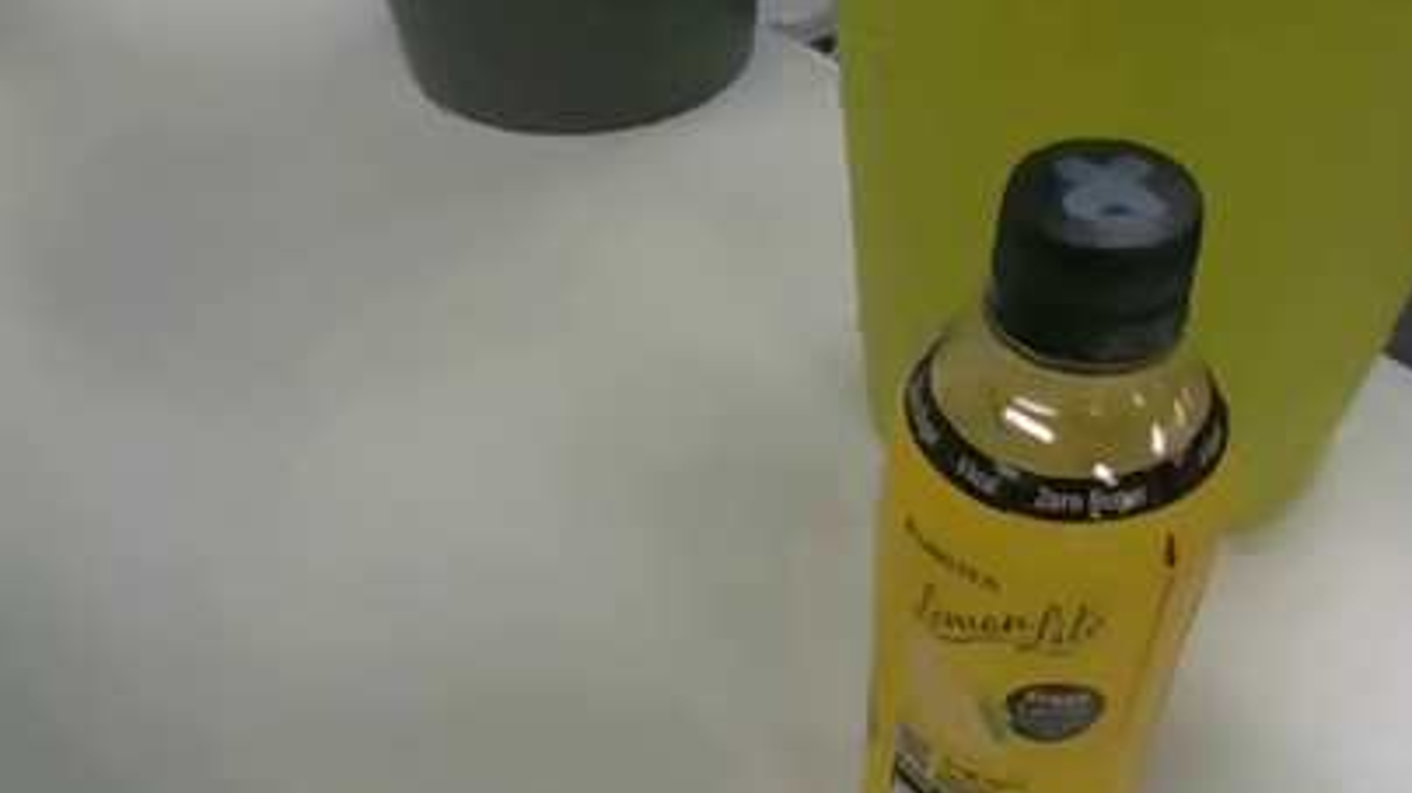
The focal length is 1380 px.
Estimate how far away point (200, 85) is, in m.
0.607
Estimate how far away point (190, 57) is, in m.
0.623
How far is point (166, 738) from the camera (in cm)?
38.0
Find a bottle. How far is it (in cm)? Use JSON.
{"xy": [1050, 511], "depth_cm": 21.8}
